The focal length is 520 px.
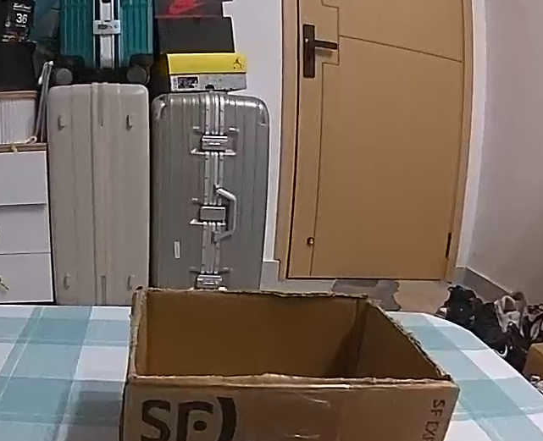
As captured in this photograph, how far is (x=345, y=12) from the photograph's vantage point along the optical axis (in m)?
2.326

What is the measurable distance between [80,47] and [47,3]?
400 millimetres

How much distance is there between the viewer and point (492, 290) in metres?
2.679

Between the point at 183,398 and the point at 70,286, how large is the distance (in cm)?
149.6

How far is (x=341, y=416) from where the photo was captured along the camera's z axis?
0.275 m

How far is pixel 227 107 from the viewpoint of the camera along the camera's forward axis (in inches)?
64.85

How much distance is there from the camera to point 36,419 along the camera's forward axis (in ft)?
1.266

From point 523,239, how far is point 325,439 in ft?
8.448

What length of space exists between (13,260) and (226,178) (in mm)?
750

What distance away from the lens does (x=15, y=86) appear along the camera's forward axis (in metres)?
1.515

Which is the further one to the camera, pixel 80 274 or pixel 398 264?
pixel 398 264

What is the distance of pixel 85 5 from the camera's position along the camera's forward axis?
1.580m

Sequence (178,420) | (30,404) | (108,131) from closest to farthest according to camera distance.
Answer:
(178,420) < (30,404) < (108,131)

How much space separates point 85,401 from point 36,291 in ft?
4.349

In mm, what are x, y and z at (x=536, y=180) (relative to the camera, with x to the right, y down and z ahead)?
(1364, -258, 2414)

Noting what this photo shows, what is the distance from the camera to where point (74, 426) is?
383mm

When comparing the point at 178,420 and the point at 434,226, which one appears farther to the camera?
the point at 434,226

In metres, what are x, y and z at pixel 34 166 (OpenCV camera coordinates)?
(-0.726, -0.189, 1.513)

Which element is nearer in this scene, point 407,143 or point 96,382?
point 96,382

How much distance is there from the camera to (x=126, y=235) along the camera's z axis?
1.630 meters

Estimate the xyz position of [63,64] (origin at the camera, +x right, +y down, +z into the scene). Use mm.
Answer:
(-650, -543, 1594)

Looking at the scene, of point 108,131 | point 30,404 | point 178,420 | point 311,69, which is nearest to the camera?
point 178,420

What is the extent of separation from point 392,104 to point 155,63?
122.1 cm
